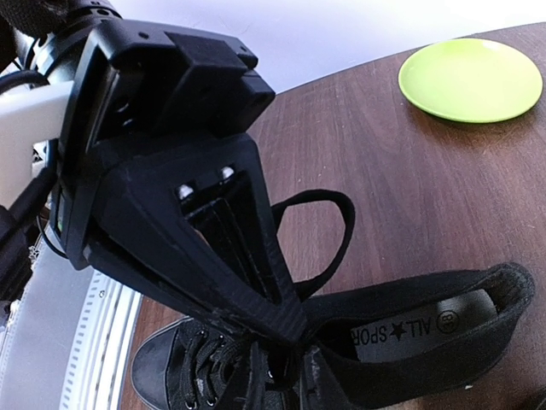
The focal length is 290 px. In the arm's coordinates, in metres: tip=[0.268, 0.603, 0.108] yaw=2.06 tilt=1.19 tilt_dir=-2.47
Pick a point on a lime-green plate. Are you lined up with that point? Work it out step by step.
Lime-green plate: at (467, 80)
Where the gripper would land if lowered straight down: (283, 359)
Gap right in the picture ~ 0.183 m
Gap up in the picture ~ 0.229 m
Picture right, in the arm's axes = (cos(yaw), sin(yaw)) = (cos(2.06), sin(2.06)) = (-0.470, 0.883)
Picture up, in the arm's axes = (-sin(yaw), cos(yaw)) = (-0.883, -0.470)
Move = gap right * picture right + gap up * picture up = 0.183 * (-0.470, 0.883) + 0.229 * (-0.883, -0.470) = (-0.288, 0.054) m
New position = tip + move = (0.268, 0.603) + (-0.288, 0.054) = (-0.020, 0.657) m
Distance to move = sqrt((-0.288)**2 + 0.054**2) = 0.293 m
Lined up (within 0.02 m)? 0.293 >= 0.02, so no
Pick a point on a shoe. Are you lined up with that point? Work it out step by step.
Shoe: at (406, 339)
Where the gripper would land if lowered straight down: (283, 359)
Gap right in the picture ~ 0.043 m
Gap up in the picture ~ 0.015 m
Picture right, in the arm's axes = (cos(yaw), sin(yaw)) = (cos(2.06), sin(2.06)) = (-0.470, 0.883)
Picture up, in the arm's axes = (-sin(yaw), cos(yaw)) = (-0.883, -0.470)
Move = gap right * picture right + gap up * picture up = 0.043 * (-0.470, 0.883) + 0.015 * (-0.883, -0.470) = (-0.033, 0.031) m
New position = tip + move = (0.268, 0.603) + (-0.033, 0.031) = (0.235, 0.634) m
Distance to move = sqrt((-0.033)**2 + 0.031**2) = 0.045 m
Lined up (within 0.02 m)? 0.045 >= 0.02, so no
